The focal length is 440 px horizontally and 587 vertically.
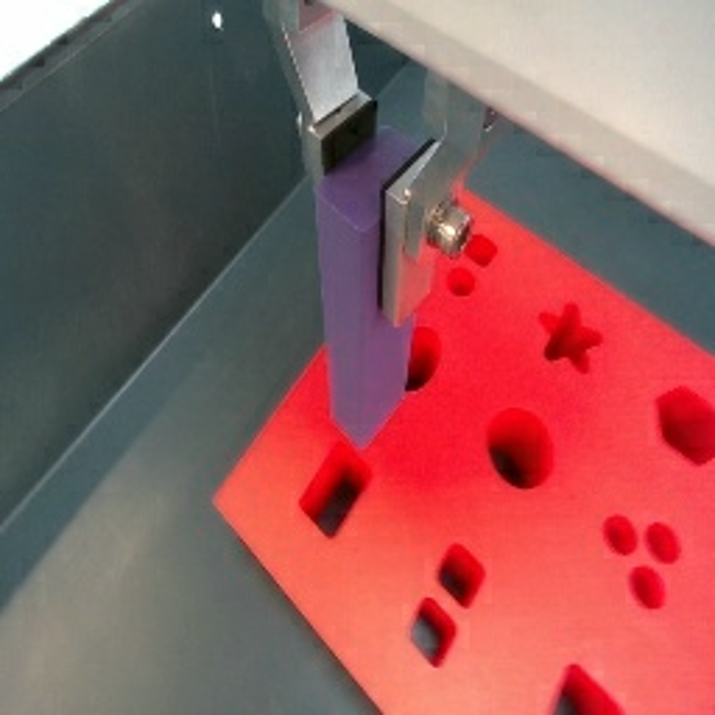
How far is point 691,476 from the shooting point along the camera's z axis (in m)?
0.226

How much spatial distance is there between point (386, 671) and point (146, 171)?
0.868 ft

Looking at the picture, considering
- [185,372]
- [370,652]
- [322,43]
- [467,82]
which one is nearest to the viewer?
[467,82]

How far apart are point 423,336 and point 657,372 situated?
0.135m

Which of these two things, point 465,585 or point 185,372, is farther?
point 185,372

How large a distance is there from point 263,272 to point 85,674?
0.751 feet

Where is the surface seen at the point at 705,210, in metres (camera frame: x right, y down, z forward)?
(0.050, -0.015, 0.061)

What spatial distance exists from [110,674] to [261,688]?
0.286 feet

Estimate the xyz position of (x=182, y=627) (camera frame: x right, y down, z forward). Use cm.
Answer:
(-9.8, 11.9, 25.3)

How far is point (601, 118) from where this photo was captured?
6.4cm

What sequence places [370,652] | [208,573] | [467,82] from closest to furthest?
[467,82] → [370,652] → [208,573]

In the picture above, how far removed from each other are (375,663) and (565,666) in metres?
0.086

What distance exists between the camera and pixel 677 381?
247 mm

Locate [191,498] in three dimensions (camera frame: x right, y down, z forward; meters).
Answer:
(-0.103, 0.069, 0.282)

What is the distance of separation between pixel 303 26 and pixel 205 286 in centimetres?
25.6

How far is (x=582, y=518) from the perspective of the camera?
8.68 inches

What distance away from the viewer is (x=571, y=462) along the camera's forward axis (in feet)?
0.760

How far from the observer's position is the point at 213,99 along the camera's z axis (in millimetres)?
305

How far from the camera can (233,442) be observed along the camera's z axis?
296mm

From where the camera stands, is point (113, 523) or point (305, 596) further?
point (113, 523)

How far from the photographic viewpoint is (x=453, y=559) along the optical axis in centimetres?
22.7

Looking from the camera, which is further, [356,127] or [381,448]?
[381,448]

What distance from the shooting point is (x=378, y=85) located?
1.395 feet
